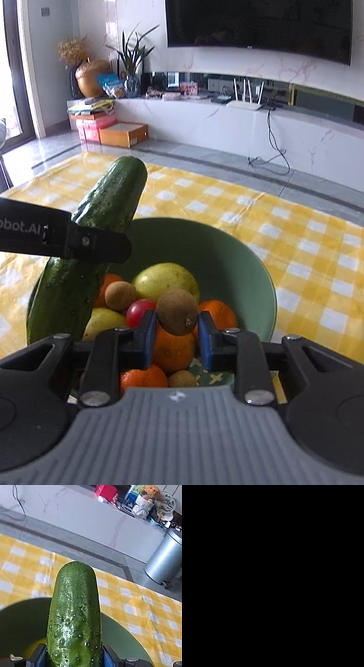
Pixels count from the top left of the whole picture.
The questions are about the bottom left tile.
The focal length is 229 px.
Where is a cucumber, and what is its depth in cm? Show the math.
Position in the image: (74, 635)
Edge pixels: (46, 638), (102, 636)
Size in the image = √((102 − 46)² + (638 − 636)²) = 56 px
Physical size ≈ 3.5 cm
Depth = focal length × physical size / size in the image = 229 × 3.5 / 56 = 14.3 cm
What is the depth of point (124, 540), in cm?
173.8
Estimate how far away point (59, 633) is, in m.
0.137
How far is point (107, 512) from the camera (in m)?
1.600
